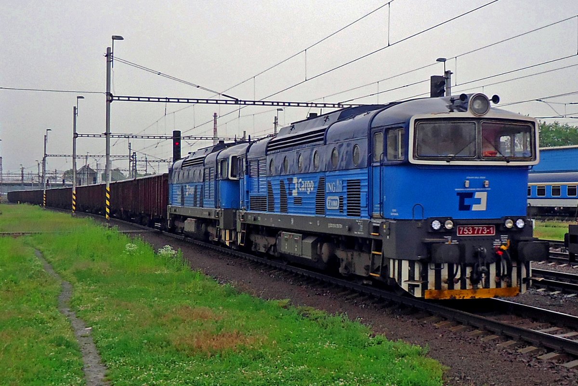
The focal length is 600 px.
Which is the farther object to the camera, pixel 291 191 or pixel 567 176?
pixel 567 176

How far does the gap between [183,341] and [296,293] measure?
17.5ft

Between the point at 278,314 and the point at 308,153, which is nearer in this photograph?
the point at 278,314

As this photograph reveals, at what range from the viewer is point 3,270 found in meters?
16.7

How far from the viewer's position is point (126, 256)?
62.1 feet

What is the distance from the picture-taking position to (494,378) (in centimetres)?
750

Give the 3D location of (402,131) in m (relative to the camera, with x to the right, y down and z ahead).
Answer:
(2.08, -1.13, 10.97)

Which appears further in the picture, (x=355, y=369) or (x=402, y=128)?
(x=402, y=128)

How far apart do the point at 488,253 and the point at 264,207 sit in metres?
8.60

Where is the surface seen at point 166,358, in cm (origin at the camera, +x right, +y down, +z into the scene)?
(-168, 227, 821)

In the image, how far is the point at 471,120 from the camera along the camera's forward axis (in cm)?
1105

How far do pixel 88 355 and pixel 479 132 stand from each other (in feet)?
25.3

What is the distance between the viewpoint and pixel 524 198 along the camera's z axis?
1141cm

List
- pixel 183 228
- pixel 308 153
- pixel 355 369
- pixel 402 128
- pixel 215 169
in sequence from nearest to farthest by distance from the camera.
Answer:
pixel 355 369
pixel 402 128
pixel 308 153
pixel 215 169
pixel 183 228

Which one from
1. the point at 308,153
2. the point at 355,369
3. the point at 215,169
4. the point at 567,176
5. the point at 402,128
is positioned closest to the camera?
the point at 355,369

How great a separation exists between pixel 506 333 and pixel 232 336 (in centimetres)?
428

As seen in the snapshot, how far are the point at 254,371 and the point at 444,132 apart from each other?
579 centimetres

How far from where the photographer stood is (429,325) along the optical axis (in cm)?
1034

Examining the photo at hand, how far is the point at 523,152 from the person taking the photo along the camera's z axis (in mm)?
11422

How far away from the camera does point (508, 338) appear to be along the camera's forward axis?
934 cm

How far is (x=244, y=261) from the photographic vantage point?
66.1 feet

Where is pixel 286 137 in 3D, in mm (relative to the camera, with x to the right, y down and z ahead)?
(-60, -1544, 16562)

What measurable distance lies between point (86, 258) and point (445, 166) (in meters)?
13.6
